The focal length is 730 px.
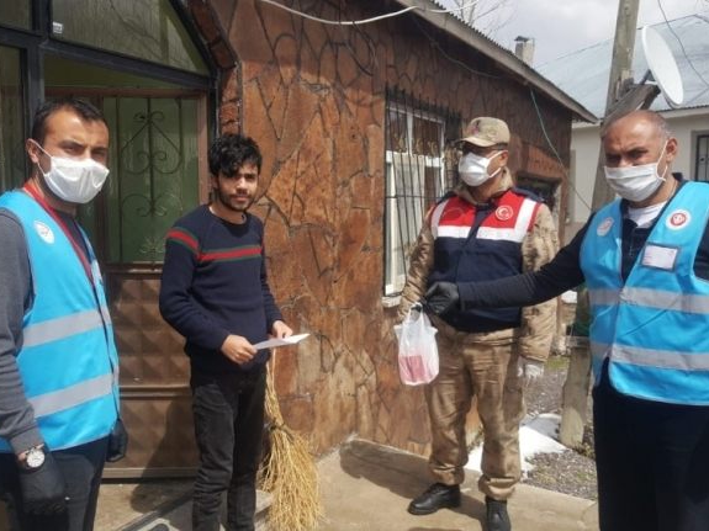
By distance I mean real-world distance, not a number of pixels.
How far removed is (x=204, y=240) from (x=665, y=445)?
1.71 metres

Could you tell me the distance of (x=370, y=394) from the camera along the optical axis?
5.18 meters

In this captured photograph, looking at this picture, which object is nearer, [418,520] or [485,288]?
[485,288]

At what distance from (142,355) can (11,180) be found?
1.34 meters

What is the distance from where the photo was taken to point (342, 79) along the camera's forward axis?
4599 mm

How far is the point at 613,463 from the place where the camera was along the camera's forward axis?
252 cm

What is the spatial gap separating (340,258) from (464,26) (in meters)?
2.40

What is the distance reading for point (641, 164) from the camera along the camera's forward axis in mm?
2434

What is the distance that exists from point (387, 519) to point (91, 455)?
200 centimetres

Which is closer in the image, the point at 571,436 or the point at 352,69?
the point at 352,69

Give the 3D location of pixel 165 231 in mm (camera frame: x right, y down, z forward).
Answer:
(-993, -182, 3779)

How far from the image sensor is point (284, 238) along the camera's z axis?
13.0ft

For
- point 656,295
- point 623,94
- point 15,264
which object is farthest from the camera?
point 623,94

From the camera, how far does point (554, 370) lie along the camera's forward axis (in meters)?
10.0

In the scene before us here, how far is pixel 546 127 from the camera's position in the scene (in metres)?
10.00

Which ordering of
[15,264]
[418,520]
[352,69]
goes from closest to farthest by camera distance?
1. [15,264]
2. [418,520]
3. [352,69]

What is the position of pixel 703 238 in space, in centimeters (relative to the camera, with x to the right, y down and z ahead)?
(107, -8, 227)

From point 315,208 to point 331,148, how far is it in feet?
1.41

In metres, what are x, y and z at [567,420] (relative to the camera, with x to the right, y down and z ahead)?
(1.92, 1.40, 6.62)

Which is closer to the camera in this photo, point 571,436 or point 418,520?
point 418,520

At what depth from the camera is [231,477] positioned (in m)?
2.92

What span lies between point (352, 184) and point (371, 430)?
1766 mm

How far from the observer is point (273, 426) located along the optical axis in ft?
11.9
